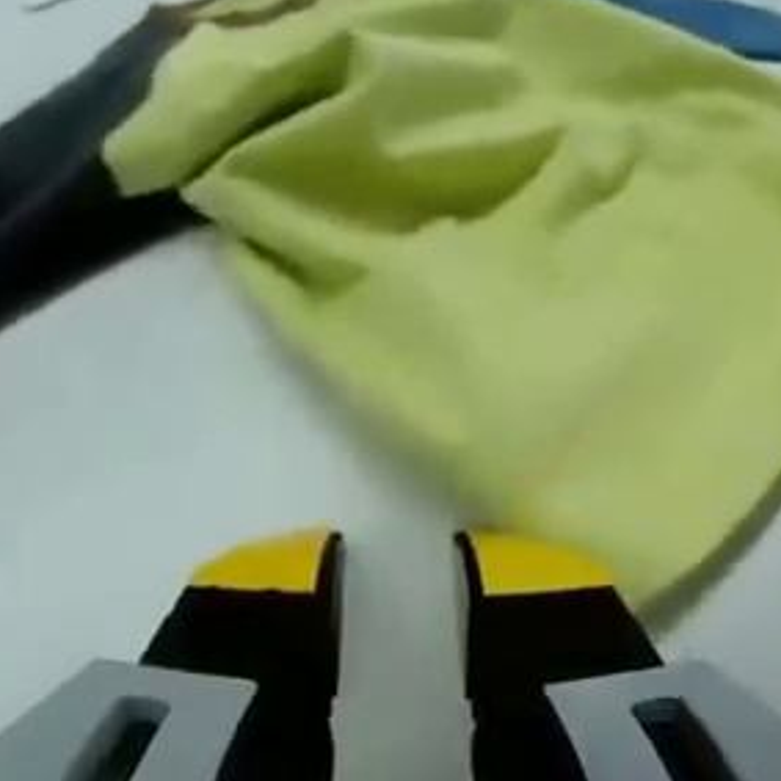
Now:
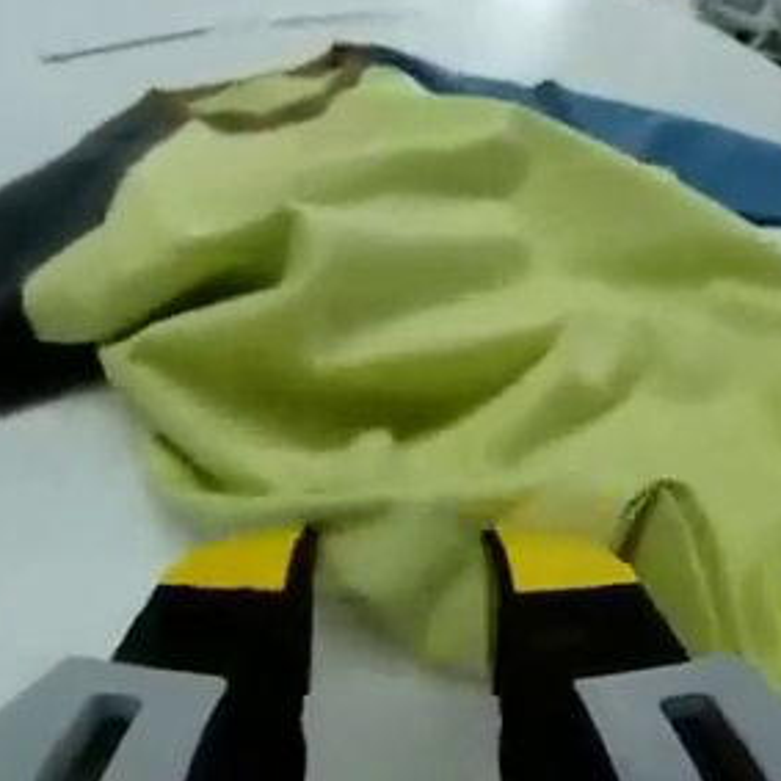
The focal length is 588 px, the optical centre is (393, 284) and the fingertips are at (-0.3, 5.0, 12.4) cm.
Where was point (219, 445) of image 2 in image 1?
[311, 238]
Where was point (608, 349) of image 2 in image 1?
[609, 144]
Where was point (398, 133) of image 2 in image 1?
out of view
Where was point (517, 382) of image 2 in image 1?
[537, 174]
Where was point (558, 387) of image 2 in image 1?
[575, 171]
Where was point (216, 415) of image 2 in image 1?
[307, 210]
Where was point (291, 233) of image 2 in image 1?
[350, 51]
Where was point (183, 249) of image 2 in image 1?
[257, 77]
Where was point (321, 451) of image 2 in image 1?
[398, 231]
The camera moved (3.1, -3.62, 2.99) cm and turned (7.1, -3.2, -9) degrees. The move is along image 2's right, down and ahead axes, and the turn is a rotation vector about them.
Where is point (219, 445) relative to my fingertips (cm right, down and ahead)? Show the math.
In image 1: (311, 238)
Lens distortion: small
With the camera's turn undone = (311, 238) rotated by (-7.1, 3.2, 9) degrees = (347, 301)
Parallax in y = 301 − 445 = -144 px
Pixels from centre = 301 − 284 = 17 px
Depth = (focal length × move down − pixels from centre × move ahead) / parallax = (588 × (-3.62) − 17 × 2.99) / (-144) = (-2128.56 − 50.83) / (-144) = -2179.39 / (-144) = 15.1 cm
Right of the camera ≈ -4.7 cm
Down from the camera ≈ 4.4 cm
Offset = (right, down, depth) − fingertips = (-4.7, 4.4, 15.1) − (-0.3, 5.0, 12.4) = (-4.4, -0.6, 2.7) cm
Would closing now pinch that exact spot? no
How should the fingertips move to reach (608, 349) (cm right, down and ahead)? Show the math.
In image 1: (609, 144)
Lens distortion: too large to triangulate
Estimated depth ≈ 18.8 cm
Right of the camera ≈ 7.3 cm
Down from the camera ≈ 2.2 cm
Offset = (right, down, depth) − fingertips = (7.3, 2.2, 18.8) − (-0.3, 5.0, 12.4) = (7.6, -2.8, 6.4) cm
Would closing now pinch that exact spot? no
